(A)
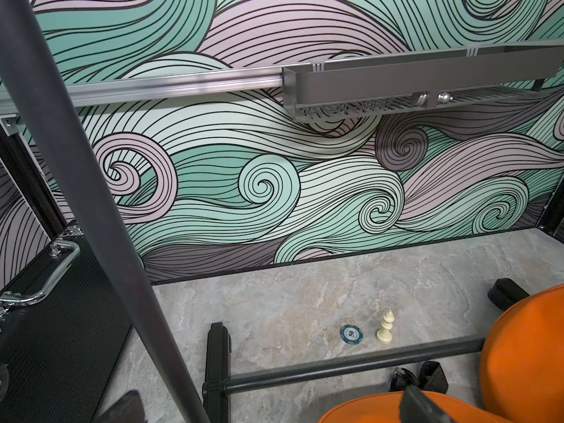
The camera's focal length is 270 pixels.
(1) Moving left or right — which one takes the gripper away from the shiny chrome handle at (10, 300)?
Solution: Right
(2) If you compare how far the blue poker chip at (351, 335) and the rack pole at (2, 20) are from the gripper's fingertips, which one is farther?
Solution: The blue poker chip
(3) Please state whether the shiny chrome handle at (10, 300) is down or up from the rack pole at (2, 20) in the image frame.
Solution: Down
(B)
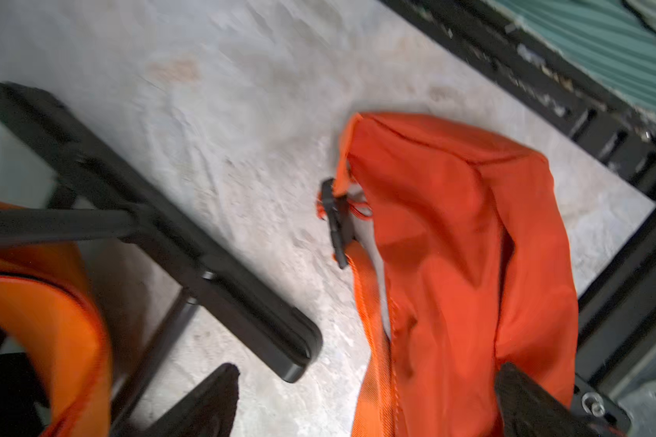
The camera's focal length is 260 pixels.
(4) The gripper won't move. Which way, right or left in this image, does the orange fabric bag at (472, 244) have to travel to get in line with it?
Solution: Left
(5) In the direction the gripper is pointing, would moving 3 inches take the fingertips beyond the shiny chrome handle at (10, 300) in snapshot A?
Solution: No
